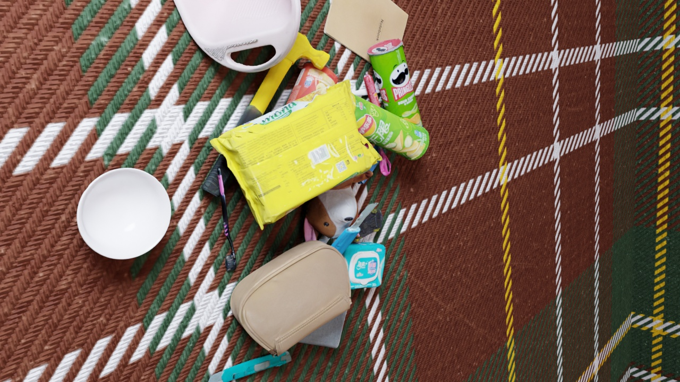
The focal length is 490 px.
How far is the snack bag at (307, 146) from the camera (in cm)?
76.1
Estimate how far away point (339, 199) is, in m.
0.822
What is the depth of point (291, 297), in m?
0.791
